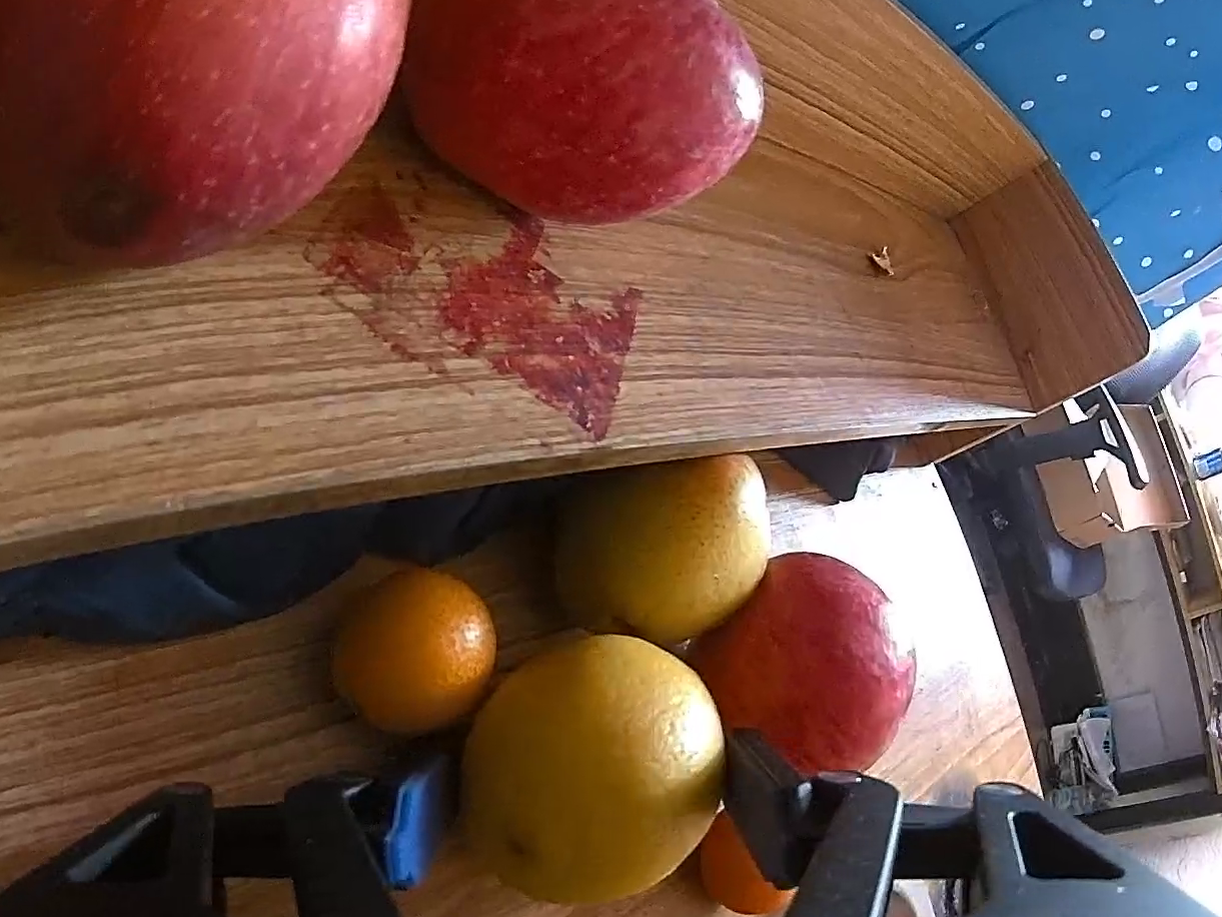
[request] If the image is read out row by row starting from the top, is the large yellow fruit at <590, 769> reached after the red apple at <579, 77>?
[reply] yes
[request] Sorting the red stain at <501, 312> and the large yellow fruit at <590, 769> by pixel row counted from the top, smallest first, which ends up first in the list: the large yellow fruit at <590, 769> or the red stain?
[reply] the red stain
